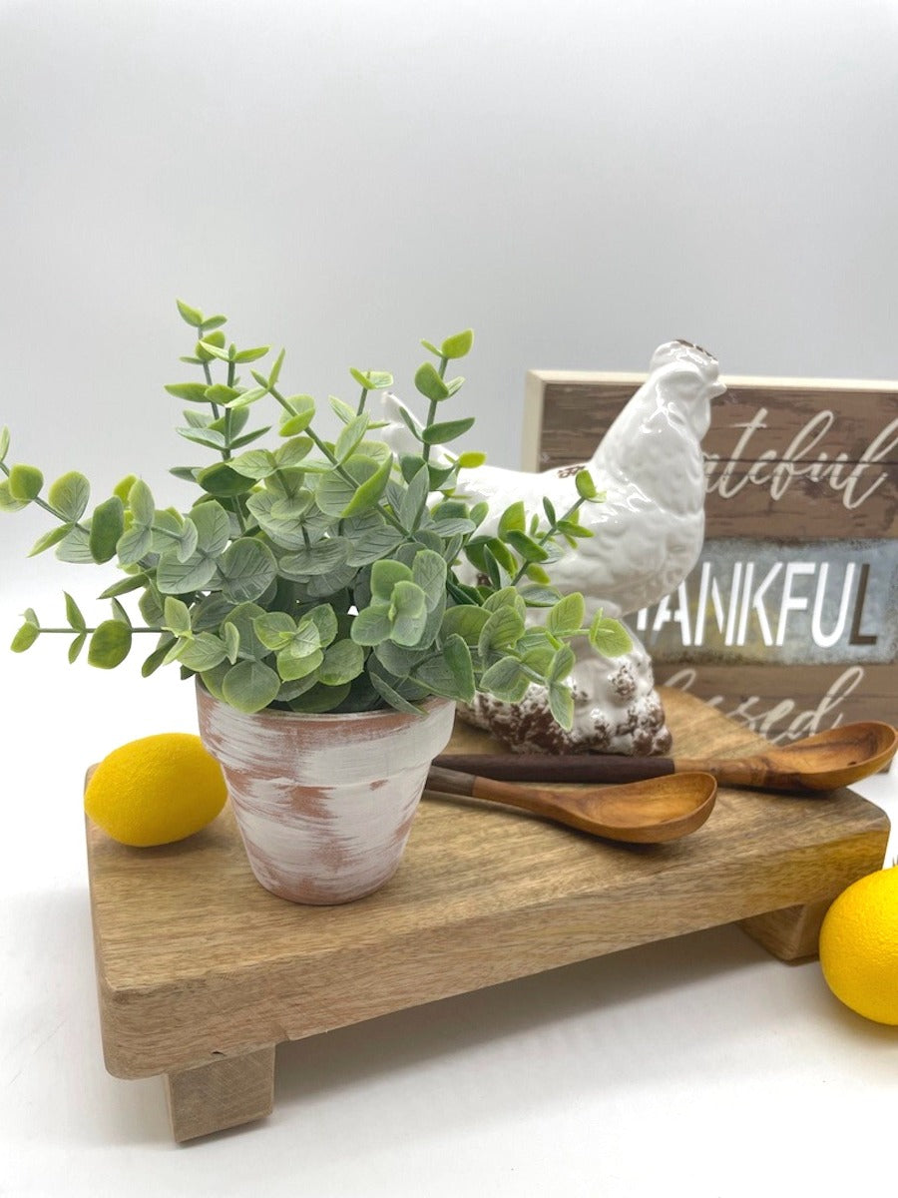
> Planning a pinch grasp: is the yellow lemon at column 156, row 790 narrower than the 2 centimetres finger gap?
a) No
b) Yes
a)
> 10 centimetres wide hole, the white ceramic chicken figurine at column 613, row 550 pass or not
a) No
b) Yes
a)
> Please tell me the depth of the wooden spoon at column 598, row 804 as seen from the camera.
a) 82.5 centimetres
b) 53.6 centimetres
c) 34.9 centimetres
a)
